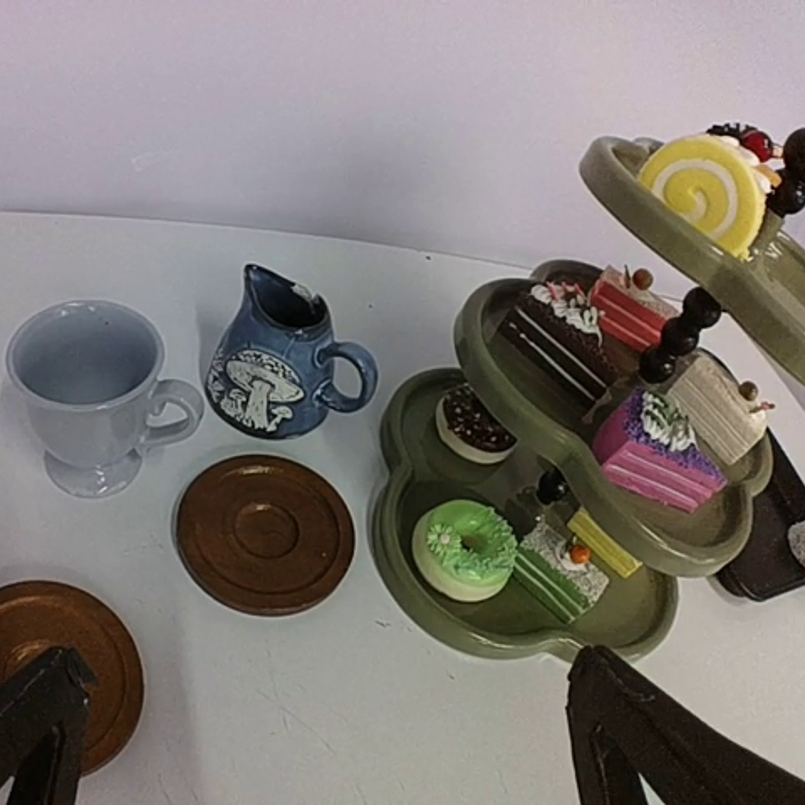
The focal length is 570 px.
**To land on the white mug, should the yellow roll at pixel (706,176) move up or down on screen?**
Down

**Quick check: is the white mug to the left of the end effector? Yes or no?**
Yes

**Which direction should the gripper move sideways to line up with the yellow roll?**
Right

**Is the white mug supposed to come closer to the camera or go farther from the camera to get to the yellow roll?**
Closer

